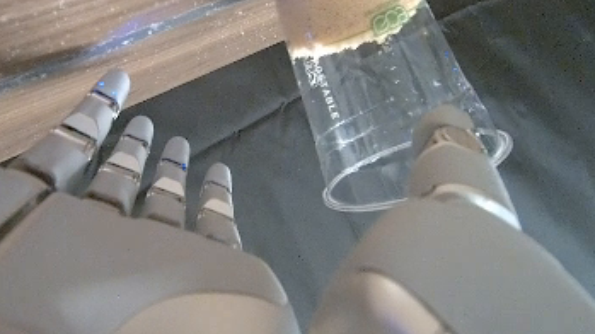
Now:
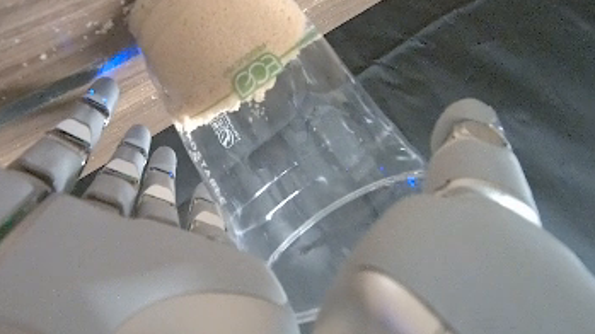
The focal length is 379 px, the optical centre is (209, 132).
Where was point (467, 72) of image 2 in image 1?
[481, 61]
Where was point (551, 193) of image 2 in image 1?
[532, 178]
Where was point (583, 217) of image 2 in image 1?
[555, 202]
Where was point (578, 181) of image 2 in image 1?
[557, 171]
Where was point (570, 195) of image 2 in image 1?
[548, 182]
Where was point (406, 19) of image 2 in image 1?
[436, 3]
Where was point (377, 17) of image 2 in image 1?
out of view
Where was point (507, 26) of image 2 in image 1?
[521, 25]
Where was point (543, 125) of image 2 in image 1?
[536, 118]
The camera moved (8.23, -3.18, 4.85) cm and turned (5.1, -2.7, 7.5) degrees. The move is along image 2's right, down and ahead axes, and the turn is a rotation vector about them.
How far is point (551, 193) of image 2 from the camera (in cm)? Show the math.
Same point in image 1: (532, 178)
Lens distortion: small
With the camera's turn undone = (532, 178) rotated by (-5.1, 2.7, -7.5) degrees = (573, 169)
Parallax in y = 169 - 193 = -24 px
Pixels from centre = 169 - 132 = 37 px
Depth = (focal length · move down - pixels from centre · move ahead) / parallax = (379 · (-3.18) - 37 · 4.85) / (-24) = (-1205.22 - 179.45) / (-24) = -1384.67 / (-24) = 57.7 cm
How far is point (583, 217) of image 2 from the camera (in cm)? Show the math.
Same point in image 1: (555, 202)
Lens distortion: small, but non-square pixels can throw off triangulation
Depth by eye ≈ 59.5 cm
